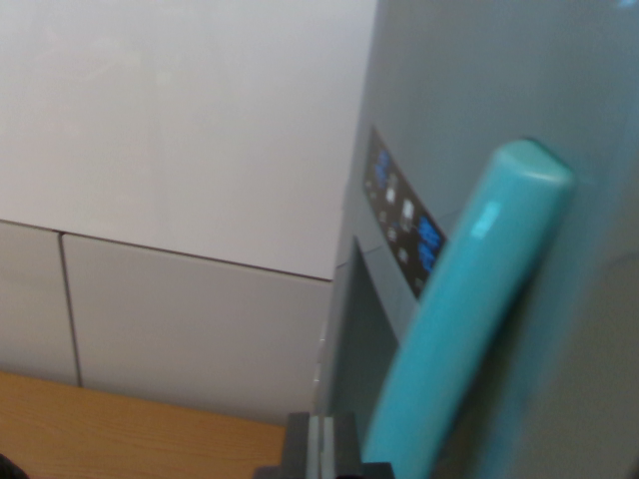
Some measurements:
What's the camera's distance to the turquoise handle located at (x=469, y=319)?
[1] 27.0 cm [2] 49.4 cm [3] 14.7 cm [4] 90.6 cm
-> 3
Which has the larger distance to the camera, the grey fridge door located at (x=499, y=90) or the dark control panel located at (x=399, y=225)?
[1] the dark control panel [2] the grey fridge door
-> 1
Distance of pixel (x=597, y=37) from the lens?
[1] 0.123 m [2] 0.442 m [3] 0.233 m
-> 1
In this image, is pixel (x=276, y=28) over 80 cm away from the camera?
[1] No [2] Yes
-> 1
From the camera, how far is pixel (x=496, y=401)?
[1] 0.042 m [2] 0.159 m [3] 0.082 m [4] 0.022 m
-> 2
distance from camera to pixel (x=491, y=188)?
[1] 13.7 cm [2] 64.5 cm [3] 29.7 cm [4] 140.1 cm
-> 1
